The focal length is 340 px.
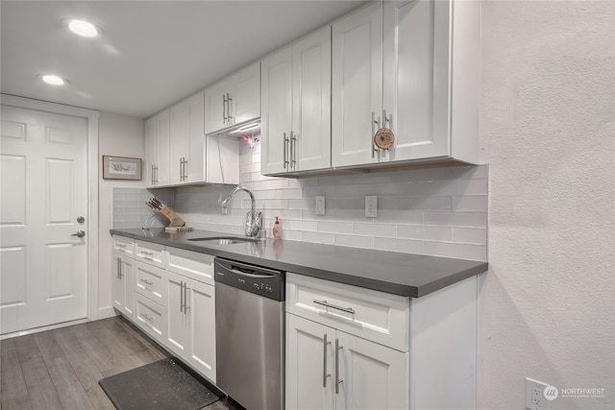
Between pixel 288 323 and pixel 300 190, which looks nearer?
pixel 288 323

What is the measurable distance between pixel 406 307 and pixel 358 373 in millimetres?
355

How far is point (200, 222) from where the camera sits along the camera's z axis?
134 inches

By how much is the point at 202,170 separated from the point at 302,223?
1030 mm

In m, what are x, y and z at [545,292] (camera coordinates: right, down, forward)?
(0.96, 0.35, 1.36)

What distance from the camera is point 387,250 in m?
1.83

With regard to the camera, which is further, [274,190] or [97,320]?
[97,320]

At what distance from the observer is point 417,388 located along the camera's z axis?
1125mm

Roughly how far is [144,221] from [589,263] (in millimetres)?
3781

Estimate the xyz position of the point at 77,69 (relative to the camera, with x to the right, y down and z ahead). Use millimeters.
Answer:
(-1633, -961, 2385)

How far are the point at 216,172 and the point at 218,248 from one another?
1020mm

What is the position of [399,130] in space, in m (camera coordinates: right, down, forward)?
(0.40, -0.33, 1.47)

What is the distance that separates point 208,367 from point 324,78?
5.89ft

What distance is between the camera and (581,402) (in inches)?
50.5

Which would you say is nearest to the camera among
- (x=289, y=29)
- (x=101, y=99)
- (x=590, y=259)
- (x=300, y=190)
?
(x=590, y=259)

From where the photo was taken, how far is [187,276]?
7.19 feet

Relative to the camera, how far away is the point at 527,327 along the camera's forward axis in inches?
55.1

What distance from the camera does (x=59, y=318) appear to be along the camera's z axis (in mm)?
3252

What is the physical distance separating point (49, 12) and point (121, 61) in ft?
1.84

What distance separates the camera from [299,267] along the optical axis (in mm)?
1411

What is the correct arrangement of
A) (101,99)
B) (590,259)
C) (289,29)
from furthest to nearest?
(101,99)
(289,29)
(590,259)

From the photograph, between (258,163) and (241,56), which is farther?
(258,163)

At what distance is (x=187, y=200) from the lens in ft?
11.9
